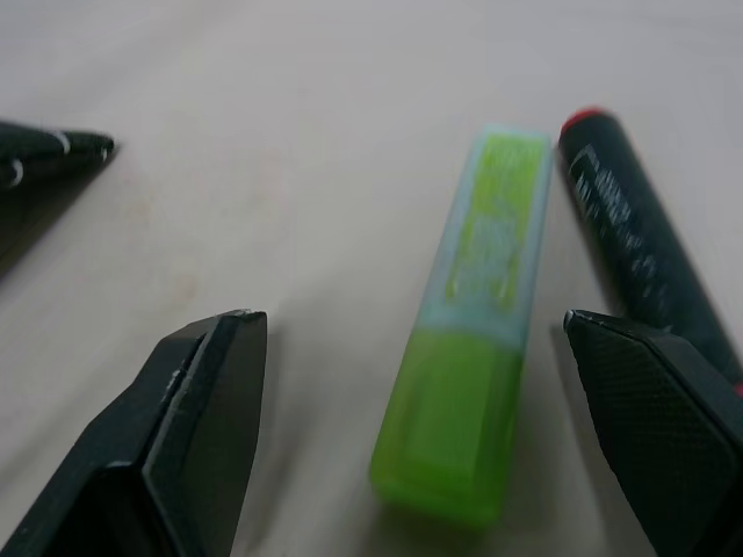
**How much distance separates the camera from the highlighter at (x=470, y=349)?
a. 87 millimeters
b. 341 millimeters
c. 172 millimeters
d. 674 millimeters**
a.

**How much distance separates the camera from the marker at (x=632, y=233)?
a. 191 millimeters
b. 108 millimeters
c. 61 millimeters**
b.

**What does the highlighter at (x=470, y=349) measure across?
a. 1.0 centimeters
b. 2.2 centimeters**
b.

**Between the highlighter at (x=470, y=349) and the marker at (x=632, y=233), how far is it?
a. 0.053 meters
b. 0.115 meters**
a.

